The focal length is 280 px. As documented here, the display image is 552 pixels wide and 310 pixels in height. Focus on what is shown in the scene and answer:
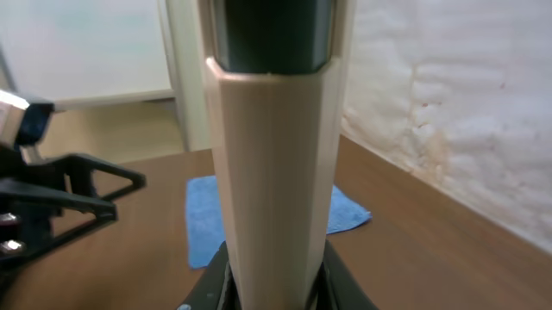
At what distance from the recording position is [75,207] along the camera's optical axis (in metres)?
0.22

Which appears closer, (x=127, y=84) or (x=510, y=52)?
(x=510, y=52)

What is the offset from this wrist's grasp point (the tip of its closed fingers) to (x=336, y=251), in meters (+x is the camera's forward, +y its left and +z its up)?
(0.334, -0.095, -0.109)

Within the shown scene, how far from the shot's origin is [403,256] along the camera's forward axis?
414mm

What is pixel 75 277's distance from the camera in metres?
0.41

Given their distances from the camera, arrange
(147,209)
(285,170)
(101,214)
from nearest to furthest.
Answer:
(285,170) < (101,214) < (147,209)

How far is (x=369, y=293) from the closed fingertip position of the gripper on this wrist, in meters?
0.32

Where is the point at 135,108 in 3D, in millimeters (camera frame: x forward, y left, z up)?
(1341, 660, 231)

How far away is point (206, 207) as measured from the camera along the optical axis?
0.57 m

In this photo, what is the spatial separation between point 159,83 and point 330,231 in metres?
1.13

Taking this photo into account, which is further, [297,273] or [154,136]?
[154,136]

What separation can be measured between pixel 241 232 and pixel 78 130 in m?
1.53

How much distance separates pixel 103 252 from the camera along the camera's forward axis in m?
0.46

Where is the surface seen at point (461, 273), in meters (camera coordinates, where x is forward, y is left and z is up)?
(0.377, -0.252, -0.156)

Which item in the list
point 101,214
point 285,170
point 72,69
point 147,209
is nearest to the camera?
point 285,170

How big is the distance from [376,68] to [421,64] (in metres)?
0.14

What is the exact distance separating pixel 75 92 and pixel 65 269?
1011 mm

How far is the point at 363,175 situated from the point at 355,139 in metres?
0.22

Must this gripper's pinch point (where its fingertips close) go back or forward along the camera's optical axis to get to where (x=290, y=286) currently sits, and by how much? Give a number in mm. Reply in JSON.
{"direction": "back", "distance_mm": 30}

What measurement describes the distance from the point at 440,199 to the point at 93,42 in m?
1.32

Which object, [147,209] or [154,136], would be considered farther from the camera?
[154,136]

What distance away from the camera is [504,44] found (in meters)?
0.42

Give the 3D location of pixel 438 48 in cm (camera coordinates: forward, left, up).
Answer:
(53.1, -31.0, 20.6)

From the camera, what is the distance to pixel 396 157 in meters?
0.69

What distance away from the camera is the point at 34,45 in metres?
1.07

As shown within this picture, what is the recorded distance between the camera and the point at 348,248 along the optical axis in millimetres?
436

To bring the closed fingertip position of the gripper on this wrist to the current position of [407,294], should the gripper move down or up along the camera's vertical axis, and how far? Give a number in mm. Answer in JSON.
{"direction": "down", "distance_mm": 138}
